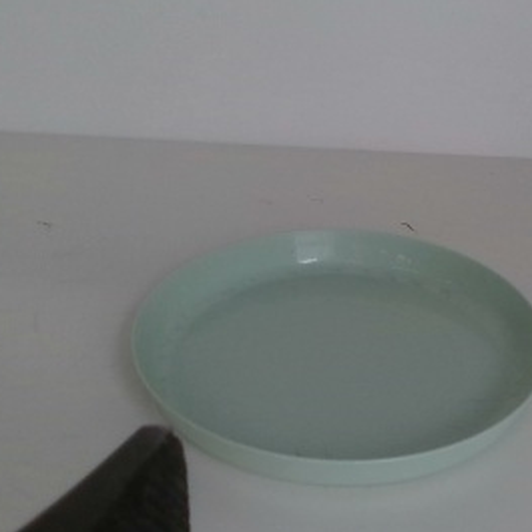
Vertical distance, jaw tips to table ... 164mm
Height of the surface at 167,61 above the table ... 58mm
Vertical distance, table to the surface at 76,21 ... 82mm
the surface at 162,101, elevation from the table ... 28mm
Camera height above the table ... 247mm
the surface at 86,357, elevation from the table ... 0mm
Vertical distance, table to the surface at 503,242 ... 0mm
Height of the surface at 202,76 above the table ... 48mm
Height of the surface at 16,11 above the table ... 86mm
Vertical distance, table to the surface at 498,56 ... 73mm
